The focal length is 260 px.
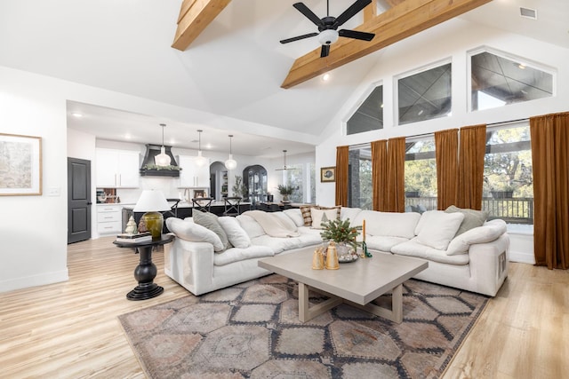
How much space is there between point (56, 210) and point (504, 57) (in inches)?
283

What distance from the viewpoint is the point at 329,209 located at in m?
4.90

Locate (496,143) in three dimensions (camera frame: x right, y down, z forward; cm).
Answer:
(369, -80, 443)

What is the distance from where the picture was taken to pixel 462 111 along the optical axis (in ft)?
15.3

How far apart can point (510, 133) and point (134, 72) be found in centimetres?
603

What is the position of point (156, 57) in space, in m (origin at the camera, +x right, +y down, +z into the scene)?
(-1.78, -1.85, 3.56)

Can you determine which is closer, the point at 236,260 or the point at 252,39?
the point at 236,260

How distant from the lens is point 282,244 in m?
3.65

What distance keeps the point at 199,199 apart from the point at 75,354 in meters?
3.96

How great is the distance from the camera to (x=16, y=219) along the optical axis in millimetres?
3078

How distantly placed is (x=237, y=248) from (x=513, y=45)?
5.35m

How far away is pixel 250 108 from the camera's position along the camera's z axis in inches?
205

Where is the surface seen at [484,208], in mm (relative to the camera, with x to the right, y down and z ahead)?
(3587, 334, 4562)

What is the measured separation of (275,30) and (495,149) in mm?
4242

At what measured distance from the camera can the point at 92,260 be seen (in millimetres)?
4242

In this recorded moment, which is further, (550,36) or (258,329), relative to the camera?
(550,36)

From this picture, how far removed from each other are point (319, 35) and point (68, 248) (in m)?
5.98

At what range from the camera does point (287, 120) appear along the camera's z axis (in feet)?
19.7

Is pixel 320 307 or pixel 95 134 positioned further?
pixel 95 134

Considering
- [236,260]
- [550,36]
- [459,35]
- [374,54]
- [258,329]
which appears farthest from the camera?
[374,54]

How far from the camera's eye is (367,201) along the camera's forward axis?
6.37m

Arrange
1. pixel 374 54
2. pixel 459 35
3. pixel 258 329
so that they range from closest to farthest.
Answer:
pixel 258 329
pixel 459 35
pixel 374 54

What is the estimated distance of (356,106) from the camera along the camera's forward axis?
6.36 m
